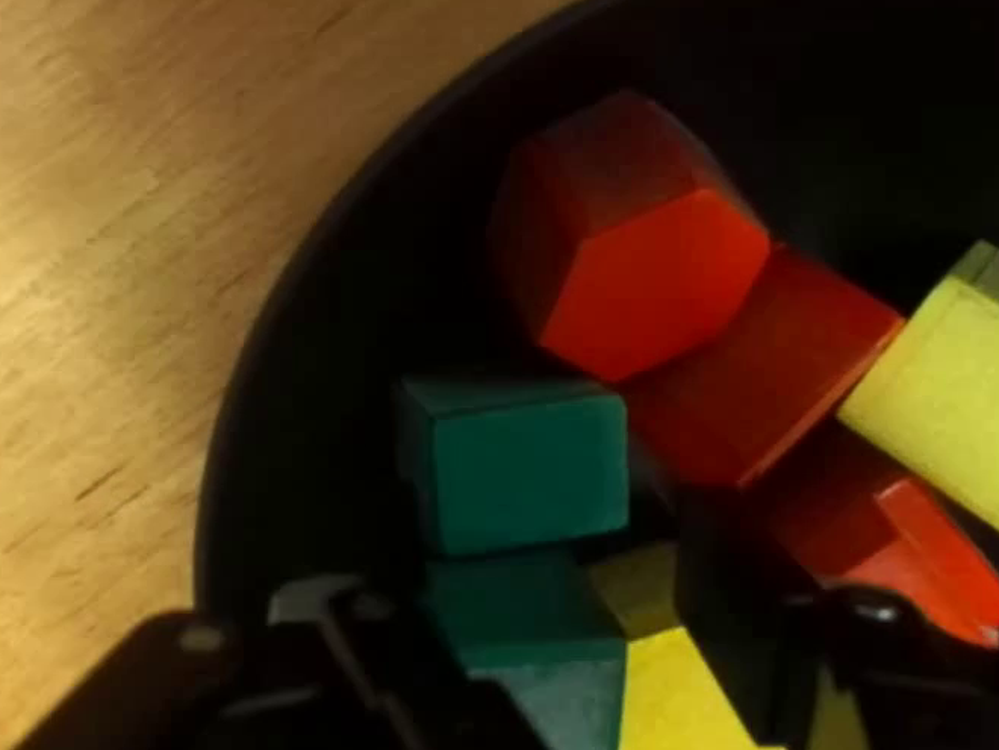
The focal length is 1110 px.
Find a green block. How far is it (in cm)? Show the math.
Pixel: (509, 443)
Edges: (513, 382), (513, 546)
Size in the image = 546 - 382 = 164 px
Real size ~ 2.6 cm
Distance from the camera = focal length * real size / size in the image = 1110 * 2.6 / 164 = 17.6 cm
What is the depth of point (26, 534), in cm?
21.9
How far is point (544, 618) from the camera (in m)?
0.16
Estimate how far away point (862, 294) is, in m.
0.17
